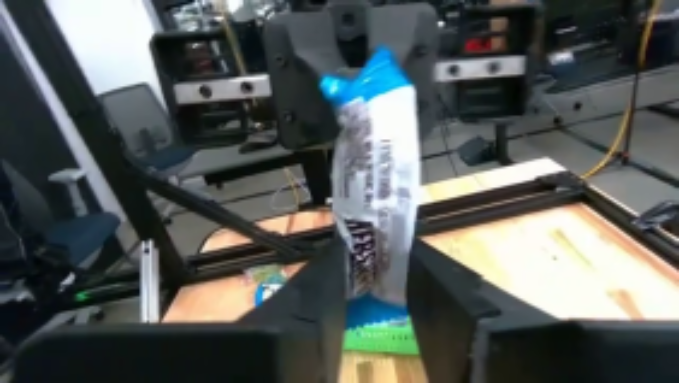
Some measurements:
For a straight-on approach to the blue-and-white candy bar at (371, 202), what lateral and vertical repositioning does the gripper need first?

left 0.1 in and up 0.7 in

